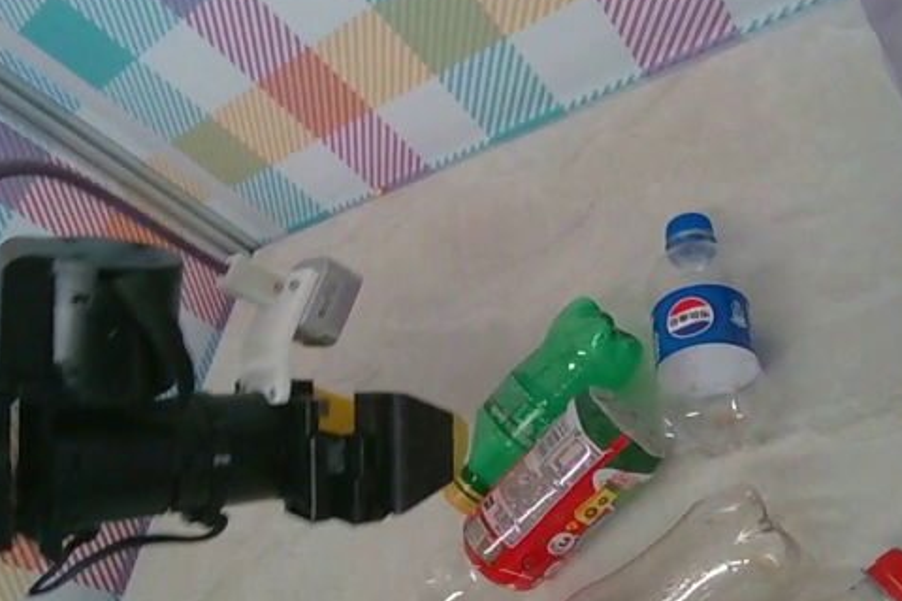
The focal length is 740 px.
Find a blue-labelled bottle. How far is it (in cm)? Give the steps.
Position in the image: (707, 358)
Endpoints: (653, 337), (749, 329)
Apparent size = √((749 − 653)² + (337 − 329)²) = 96 px
True size ≈ 5.2 cm
Depth = focal length × true size / apparent size = 740 × 5.2 / 96 = 40.1 cm
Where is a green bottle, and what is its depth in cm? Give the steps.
Position in the image: (584, 353)
Endpoints: (457, 505), (614, 324)
Apparent size = √((614 − 457)² + (505 − 324)²) = 240 px
True size ≈ 15.6 cm
Depth = focal length × true size / apparent size = 740 × 15.6 / 240 = 48.1 cm
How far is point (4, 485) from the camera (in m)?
0.270
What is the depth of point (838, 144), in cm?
47.8
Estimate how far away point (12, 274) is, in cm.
27.2
